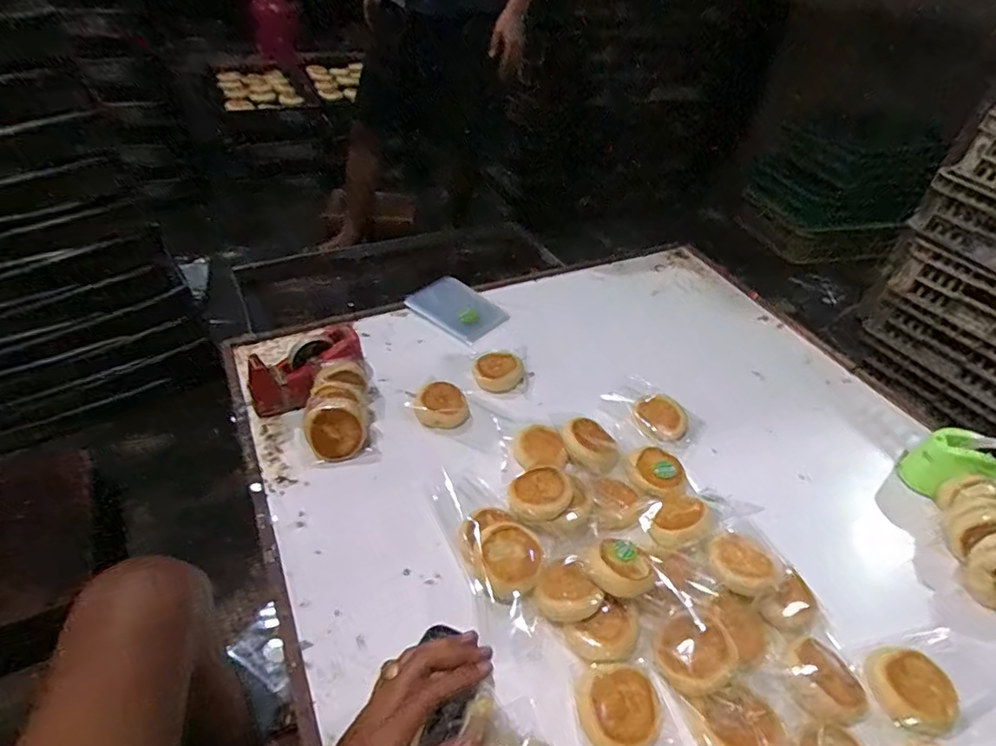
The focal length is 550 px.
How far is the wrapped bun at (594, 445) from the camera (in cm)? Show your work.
Endpoints: (566, 422), (613, 468)
True span ≈ 11.3 cm
Span in the image = sqrt((613 - 566)^2 + (468 - 422)^2) = 66 px
Depth = focal length * true span / span in the image = 550 * 11.3 / 66 = 94.2 cm
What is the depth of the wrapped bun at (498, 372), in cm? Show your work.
Endpoints: (472, 372), (525, 372)
True span ≈ 10.5 cm
Span in the image = 525 - 472 = 53 px
Depth = focal length * true span / span in the image = 550 * 10.5 / 53 = 109.0 cm
